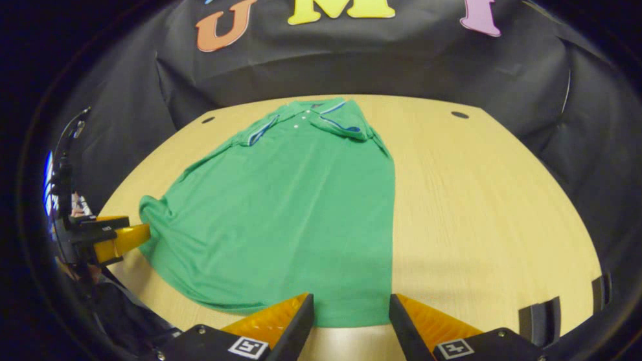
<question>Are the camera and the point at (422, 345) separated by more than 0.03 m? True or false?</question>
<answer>True</answer>
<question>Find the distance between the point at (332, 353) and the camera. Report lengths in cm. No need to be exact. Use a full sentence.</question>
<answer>In this image, the depth of the point at (332, 353) is roughly 11 cm.</answer>
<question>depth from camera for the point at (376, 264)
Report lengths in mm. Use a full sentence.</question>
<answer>Seen from the camera, the point at (376, 264) lies at a depth of 177 mm.</answer>
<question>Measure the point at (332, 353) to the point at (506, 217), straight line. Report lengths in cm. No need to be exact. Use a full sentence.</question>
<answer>A straight line from the point at (332, 353) to the point at (506, 217) would be 28 cm long.</answer>
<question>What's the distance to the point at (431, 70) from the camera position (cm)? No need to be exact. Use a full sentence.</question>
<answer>From where the picture was taken, the point at (431, 70) is about 53 cm away.</answer>
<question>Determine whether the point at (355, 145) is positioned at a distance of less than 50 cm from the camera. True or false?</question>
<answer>True</answer>
